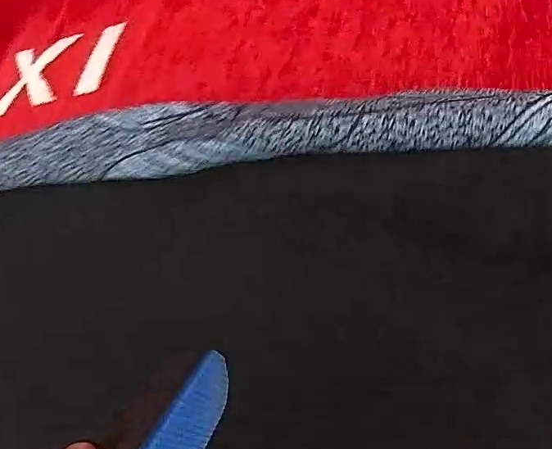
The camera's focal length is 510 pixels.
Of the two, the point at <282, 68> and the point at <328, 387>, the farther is the point at <282, 68>.
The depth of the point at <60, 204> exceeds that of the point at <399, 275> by 4.0cm.
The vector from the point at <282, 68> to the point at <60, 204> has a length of 12.5cm.
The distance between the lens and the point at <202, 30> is 26.3cm.
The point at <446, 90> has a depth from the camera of 20.2cm.
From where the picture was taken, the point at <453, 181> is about 19.1cm away.
